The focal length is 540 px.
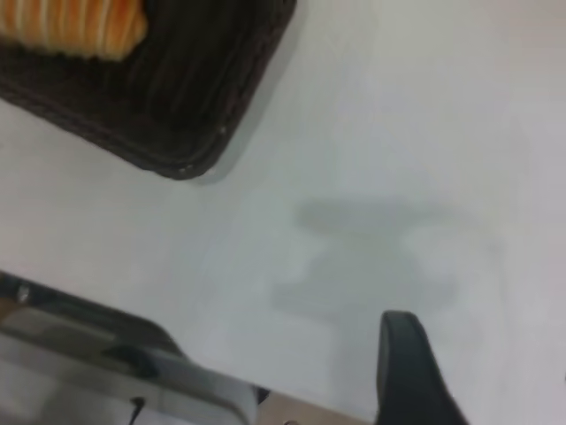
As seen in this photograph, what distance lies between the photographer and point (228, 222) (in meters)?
0.496

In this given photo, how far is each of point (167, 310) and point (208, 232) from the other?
8.1cm

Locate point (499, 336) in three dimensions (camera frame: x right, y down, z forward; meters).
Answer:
(0.201, 0.109, 0.493)

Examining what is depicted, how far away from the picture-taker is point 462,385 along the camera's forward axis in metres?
0.494

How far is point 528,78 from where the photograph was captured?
1.615 ft

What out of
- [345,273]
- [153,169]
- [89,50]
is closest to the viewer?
[153,169]

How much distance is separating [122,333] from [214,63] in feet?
1.977

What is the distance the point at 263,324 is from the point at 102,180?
20.0 cm

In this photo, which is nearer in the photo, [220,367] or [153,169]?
[153,169]

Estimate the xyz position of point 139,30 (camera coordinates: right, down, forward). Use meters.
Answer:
(-0.119, -0.159, 0.463)

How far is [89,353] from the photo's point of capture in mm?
821

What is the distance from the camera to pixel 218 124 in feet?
1.296

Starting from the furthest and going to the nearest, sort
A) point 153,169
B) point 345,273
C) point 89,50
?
point 345,273, point 89,50, point 153,169

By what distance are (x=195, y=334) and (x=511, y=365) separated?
0.290 meters

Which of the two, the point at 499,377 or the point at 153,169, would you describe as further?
the point at 499,377

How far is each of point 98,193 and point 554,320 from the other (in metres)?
0.432

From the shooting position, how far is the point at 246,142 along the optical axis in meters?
0.496

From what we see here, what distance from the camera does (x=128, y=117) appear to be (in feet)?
1.434

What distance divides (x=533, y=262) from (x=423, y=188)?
12.0 centimetres

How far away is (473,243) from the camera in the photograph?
0.494 metres

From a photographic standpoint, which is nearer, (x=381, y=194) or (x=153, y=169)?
(x=153, y=169)

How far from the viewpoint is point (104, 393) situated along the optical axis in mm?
763

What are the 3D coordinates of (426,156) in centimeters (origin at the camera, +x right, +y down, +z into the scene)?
(13.6, -5.6, 49.4)
